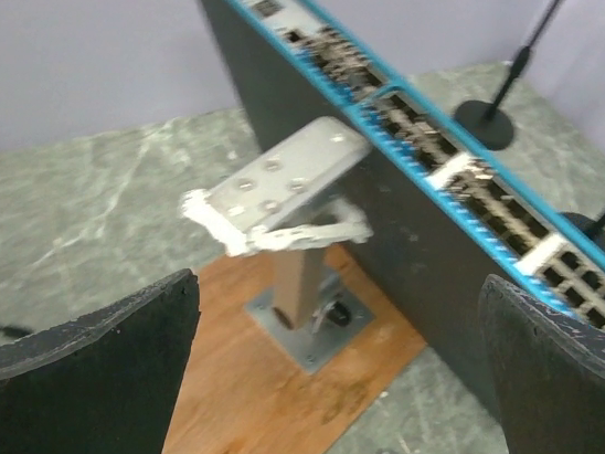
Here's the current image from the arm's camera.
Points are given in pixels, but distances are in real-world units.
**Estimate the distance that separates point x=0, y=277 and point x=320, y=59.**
Around 395 millimeters.

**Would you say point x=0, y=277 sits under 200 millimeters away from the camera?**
No.

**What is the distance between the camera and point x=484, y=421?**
Around 470 millimeters.

